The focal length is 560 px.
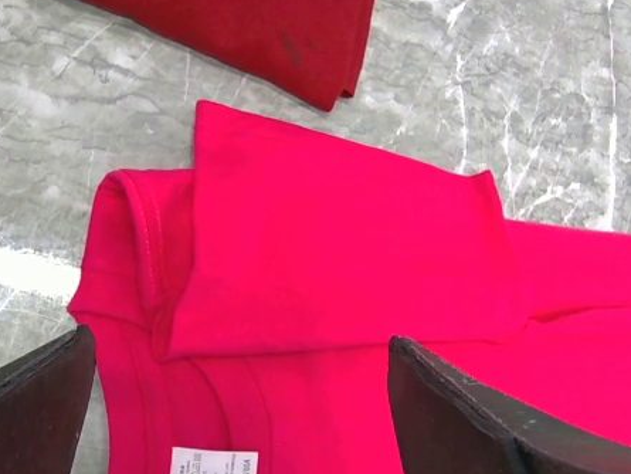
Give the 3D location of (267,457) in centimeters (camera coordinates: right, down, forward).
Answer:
(-2.4, 10.9, 26.7)

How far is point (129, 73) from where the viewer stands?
27.8cm

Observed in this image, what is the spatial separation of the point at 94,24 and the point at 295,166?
0.123 m

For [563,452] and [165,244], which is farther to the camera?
[165,244]

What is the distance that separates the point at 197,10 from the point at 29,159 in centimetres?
10.9

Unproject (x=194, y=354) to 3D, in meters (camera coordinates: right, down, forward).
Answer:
(-0.055, 0.053, 0.246)

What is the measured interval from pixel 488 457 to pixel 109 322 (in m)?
0.205

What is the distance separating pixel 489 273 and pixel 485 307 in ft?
0.070

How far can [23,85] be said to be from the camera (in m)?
0.256

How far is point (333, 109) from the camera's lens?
323mm

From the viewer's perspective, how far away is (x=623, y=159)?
0.411 meters

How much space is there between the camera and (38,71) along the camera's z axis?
0.260 m

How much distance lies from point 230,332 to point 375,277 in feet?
0.289

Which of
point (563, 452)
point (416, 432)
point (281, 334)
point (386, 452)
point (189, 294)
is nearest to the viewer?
point (563, 452)

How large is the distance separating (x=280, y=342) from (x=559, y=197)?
22.3 centimetres

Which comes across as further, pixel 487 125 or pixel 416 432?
pixel 487 125

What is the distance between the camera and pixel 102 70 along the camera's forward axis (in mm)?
273

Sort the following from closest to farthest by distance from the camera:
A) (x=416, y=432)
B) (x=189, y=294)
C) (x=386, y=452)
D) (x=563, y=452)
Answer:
(x=563, y=452) → (x=416, y=432) → (x=189, y=294) → (x=386, y=452)

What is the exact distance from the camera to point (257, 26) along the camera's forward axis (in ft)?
0.939

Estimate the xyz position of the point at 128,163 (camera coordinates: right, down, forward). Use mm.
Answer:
(-92, -36, 270)

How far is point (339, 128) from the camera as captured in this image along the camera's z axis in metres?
0.322

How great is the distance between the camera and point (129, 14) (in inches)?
10.81

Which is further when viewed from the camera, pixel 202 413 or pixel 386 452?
pixel 386 452
